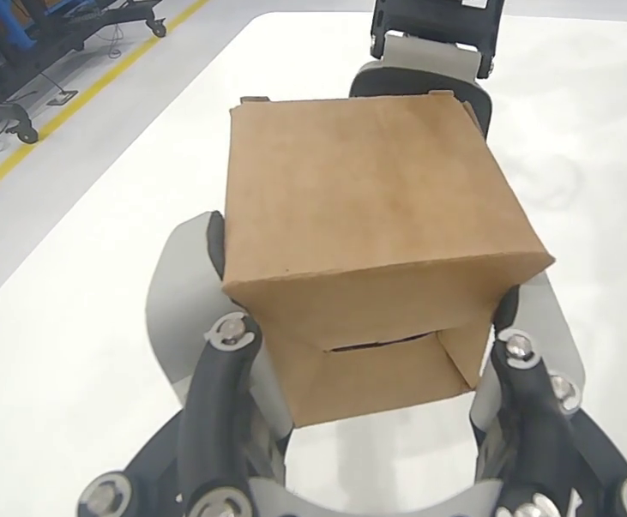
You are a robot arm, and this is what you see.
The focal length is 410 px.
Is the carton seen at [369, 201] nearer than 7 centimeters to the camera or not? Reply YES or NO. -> NO.
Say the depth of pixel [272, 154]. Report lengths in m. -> It's about 0.12 meters away.
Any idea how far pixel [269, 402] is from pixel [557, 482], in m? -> approx 0.06 meters
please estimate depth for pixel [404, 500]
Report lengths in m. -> Depth: 0.21 meters.
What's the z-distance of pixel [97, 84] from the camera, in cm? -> 216 centimeters or so.
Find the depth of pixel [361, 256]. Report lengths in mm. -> Roughly 94 millimeters from the viewpoint.
